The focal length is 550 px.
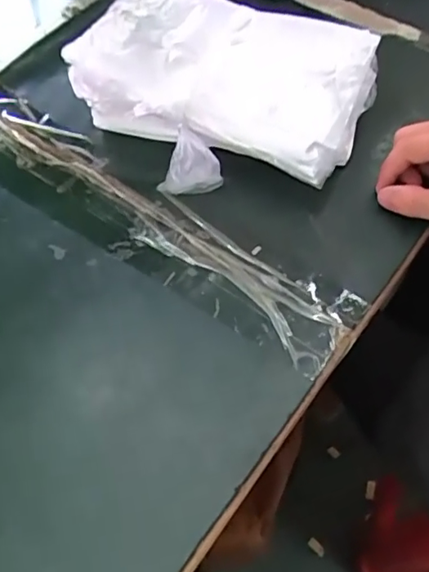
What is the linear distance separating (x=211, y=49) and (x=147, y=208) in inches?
5.45

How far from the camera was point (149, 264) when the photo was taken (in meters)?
0.44

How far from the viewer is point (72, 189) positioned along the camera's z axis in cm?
48.2

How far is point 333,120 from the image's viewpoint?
17.14 inches

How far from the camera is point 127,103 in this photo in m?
0.45

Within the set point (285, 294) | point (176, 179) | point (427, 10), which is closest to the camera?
point (285, 294)

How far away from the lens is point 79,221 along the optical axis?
1.526ft

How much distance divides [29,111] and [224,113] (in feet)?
0.63

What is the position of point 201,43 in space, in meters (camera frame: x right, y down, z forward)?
(-0.010, -0.198, 0.464)

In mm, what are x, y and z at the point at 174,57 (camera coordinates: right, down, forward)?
(-32, -185, 461)

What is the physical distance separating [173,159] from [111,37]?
0.12 m

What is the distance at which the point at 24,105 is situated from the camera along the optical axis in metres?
0.52

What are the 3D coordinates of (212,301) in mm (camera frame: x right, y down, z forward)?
(-1, 12, 419)

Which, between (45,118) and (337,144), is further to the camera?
(45,118)

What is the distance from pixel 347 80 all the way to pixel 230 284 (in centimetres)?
19.4

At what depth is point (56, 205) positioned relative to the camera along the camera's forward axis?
0.48 meters

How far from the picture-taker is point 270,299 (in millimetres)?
413

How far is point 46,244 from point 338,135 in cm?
24.9

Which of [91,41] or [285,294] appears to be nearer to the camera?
[285,294]

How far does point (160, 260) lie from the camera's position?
0.44 meters

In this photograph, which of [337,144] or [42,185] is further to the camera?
[42,185]

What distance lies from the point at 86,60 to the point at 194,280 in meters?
0.20

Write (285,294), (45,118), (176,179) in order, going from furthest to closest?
1. (45,118)
2. (176,179)
3. (285,294)
